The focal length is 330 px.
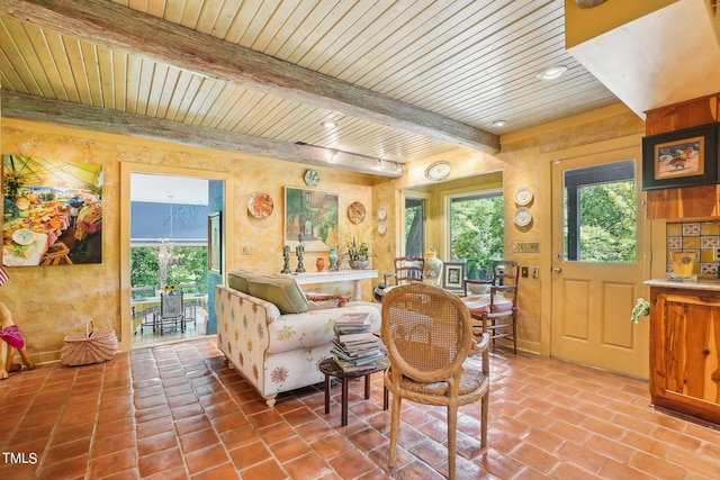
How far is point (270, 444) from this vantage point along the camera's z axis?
201 centimetres

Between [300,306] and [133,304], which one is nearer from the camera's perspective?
[300,306]

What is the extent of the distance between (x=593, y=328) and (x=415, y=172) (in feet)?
10.4

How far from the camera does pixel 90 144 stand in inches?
145

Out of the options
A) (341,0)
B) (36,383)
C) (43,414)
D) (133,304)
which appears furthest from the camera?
(133,304)

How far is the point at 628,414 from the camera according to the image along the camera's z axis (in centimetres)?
238

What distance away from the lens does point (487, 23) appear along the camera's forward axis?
6.53 feet

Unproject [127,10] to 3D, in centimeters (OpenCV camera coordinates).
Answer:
(-133, -131, 187)

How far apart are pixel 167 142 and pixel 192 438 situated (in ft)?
10.9

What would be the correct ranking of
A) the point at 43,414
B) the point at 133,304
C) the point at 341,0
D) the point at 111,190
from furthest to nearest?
the point at 133,304, the point at 111,190, the point at 43,414, the point at 341,0

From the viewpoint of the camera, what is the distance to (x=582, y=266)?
340cm

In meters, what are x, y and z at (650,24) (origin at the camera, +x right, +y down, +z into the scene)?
(1.38, -1.03, 1.55)

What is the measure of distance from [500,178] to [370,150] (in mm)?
2134

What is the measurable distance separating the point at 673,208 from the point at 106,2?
3966mm

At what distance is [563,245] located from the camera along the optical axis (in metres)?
3.56

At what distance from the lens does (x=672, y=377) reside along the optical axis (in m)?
2.37

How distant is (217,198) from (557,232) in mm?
4610

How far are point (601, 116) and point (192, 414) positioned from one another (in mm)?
4467

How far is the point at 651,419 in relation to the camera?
2.30 metres

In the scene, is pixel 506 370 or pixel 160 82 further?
pixel 506 370

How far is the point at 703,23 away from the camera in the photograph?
1.54 metres

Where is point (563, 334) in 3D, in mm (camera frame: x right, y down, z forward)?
(2198, 1023, 3541)

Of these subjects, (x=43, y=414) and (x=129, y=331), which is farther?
(x=129, y=331)
